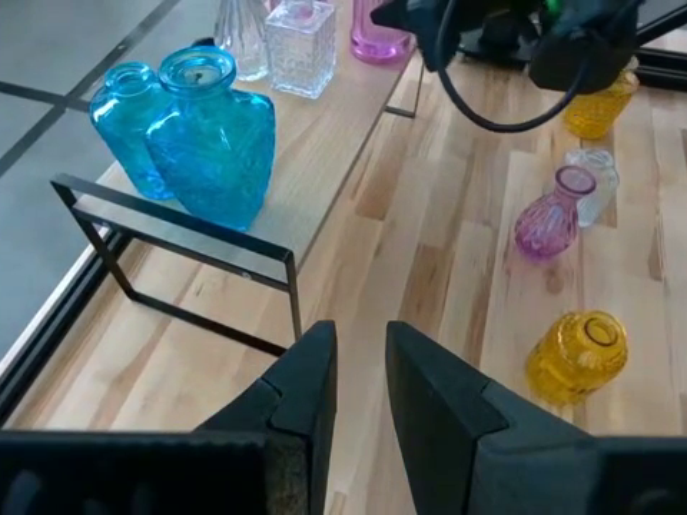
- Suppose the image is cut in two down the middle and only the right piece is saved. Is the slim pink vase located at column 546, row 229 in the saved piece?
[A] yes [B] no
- A
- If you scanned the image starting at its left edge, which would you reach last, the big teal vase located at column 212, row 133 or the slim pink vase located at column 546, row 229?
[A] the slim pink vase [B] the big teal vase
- A
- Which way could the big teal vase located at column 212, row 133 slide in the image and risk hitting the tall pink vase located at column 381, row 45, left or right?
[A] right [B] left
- A
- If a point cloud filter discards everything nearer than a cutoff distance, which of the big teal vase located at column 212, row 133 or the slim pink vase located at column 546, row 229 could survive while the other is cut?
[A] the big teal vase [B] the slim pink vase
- B
